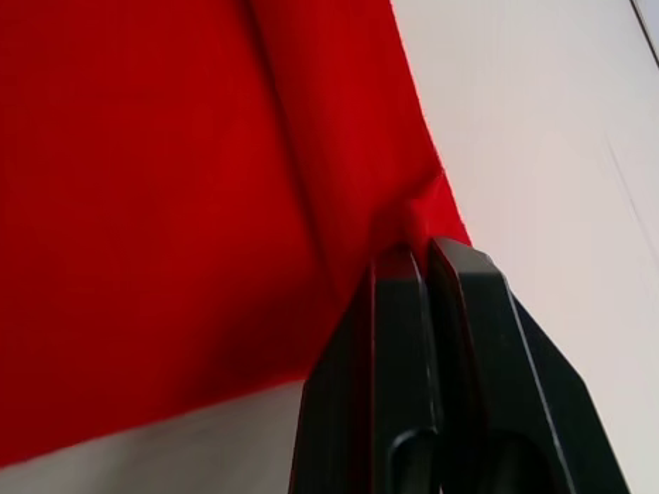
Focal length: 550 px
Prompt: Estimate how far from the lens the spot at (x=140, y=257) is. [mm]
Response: 82 mm.

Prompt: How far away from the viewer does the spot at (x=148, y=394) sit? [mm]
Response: 77 mm.

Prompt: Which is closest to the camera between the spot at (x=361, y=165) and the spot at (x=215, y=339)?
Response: The spot at (x=215, y=339).

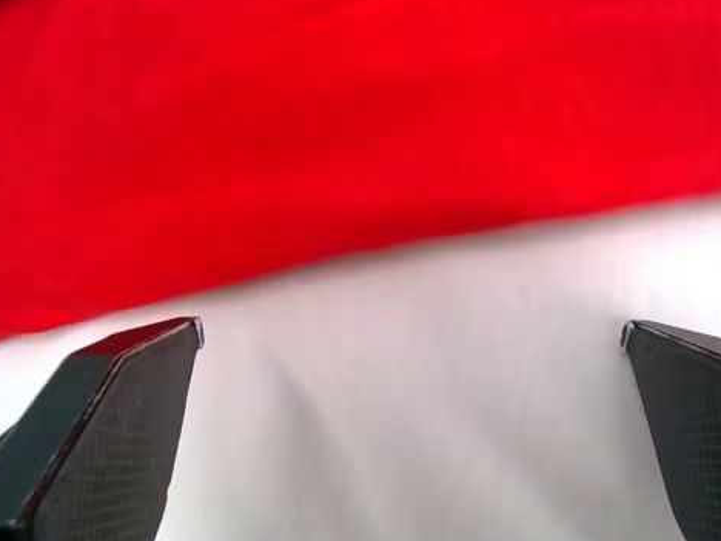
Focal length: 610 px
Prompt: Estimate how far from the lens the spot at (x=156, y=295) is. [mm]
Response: 159 mm.

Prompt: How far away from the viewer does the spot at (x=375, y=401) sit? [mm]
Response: 126 mm.

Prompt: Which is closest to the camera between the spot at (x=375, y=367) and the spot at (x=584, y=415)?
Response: The spot at (x=584, y=415).

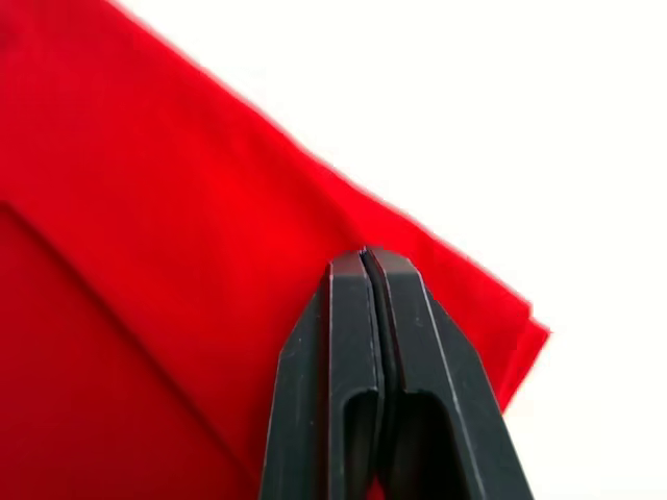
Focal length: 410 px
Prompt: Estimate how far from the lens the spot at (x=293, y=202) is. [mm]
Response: 106 mm.

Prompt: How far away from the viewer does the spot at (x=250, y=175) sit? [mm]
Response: 108 mm.

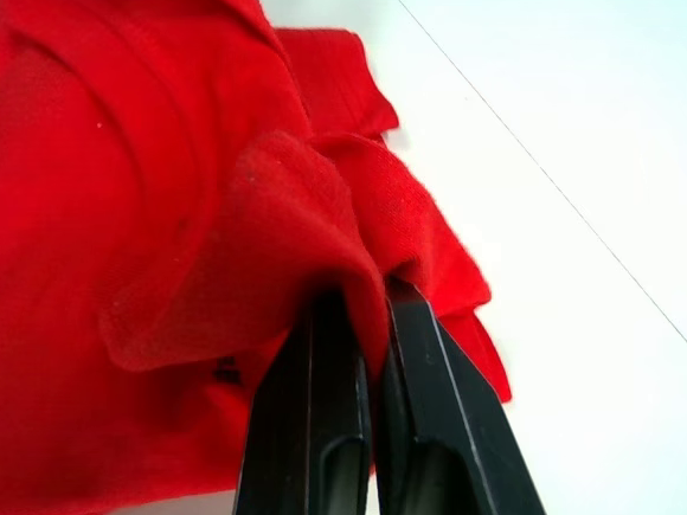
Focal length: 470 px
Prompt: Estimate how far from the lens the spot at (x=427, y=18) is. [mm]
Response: 261 mm.

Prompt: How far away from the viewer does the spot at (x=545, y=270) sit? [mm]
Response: 192 mm.

